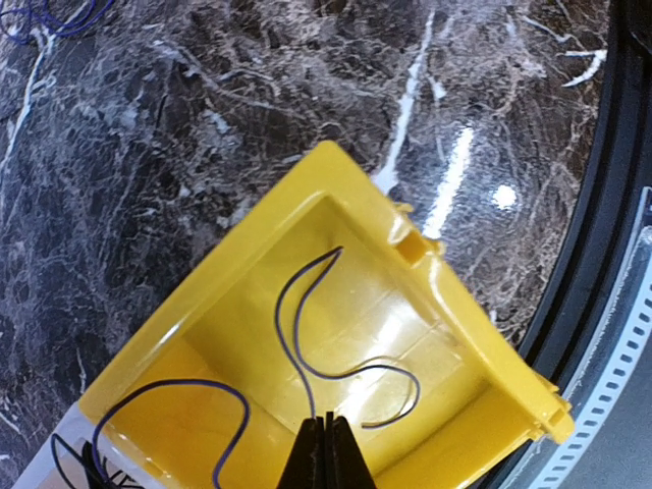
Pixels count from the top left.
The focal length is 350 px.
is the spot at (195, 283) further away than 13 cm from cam Nope
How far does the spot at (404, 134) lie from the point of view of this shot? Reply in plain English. It's roughly 15.7 cm from the lens.
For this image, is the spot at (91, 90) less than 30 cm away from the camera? Yep
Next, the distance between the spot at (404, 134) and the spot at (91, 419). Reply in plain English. ~17.6 cm
